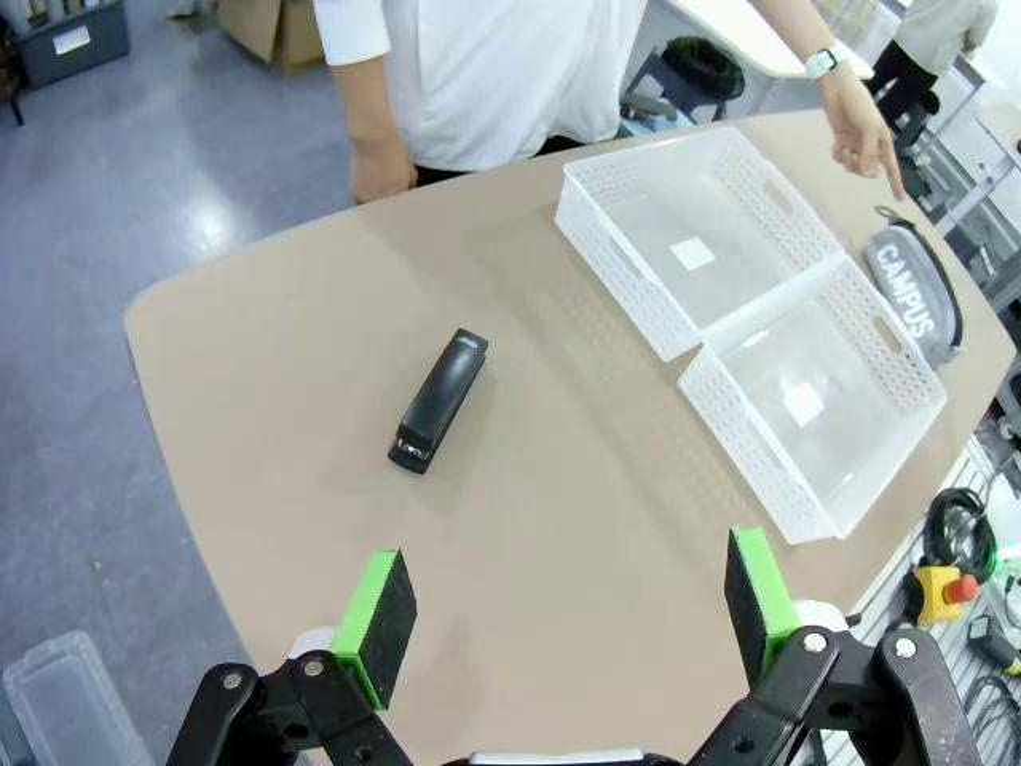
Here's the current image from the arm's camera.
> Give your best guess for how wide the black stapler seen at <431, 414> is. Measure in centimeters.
3.1 centimeters.
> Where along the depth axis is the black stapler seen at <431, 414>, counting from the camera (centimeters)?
41.2 centimeters.
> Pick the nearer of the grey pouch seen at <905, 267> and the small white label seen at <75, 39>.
The grey pouch.
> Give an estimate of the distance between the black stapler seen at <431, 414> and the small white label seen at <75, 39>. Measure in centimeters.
258.5 centimeters.
